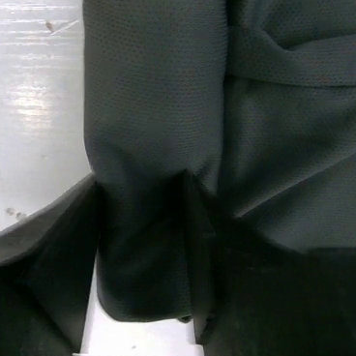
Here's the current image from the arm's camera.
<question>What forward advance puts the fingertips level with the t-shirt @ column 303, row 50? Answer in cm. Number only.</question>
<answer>2.1</answer>
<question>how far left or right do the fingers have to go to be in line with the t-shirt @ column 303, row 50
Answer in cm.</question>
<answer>right 5.4</answer>
